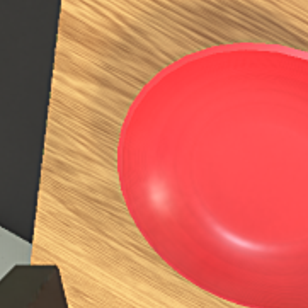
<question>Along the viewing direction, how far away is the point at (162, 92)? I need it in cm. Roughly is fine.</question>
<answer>Roughly 20 cm.</answer>
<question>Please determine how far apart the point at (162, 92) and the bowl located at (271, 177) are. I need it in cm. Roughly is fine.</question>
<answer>Roughly 8 cm.</answer>
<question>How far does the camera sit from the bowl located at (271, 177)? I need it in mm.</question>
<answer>Roughly 219 mm.</answer>
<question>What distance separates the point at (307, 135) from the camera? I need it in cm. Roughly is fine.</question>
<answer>Roughly 20 cm.</answer>
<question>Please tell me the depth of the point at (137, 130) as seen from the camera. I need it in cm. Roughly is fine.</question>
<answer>Roughly 22 cm.</answer>
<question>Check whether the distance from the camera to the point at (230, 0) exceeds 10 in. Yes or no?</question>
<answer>No.</answer>
